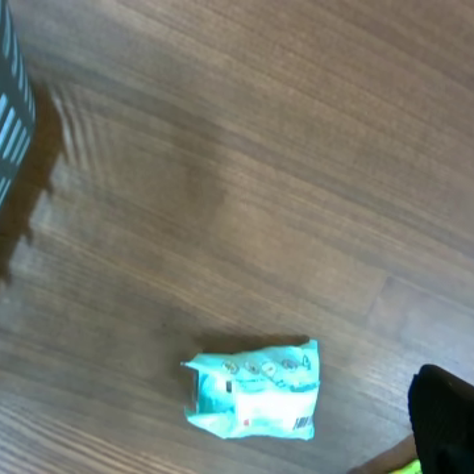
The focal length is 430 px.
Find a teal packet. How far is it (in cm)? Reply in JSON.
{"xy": [256, 390], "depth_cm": 31.4}
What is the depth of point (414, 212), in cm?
37.7
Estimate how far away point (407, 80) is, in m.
0.371
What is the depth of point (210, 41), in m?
0.340
